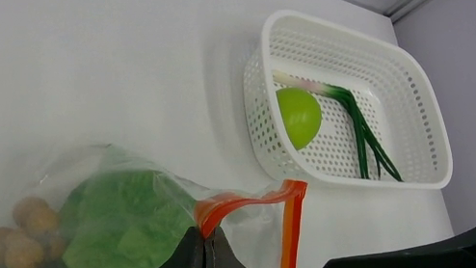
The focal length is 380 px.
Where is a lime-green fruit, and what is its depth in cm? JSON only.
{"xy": [301, 113], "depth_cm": 45.5}
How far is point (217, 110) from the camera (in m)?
0.494
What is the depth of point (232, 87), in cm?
51.9
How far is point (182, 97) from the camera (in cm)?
47.3
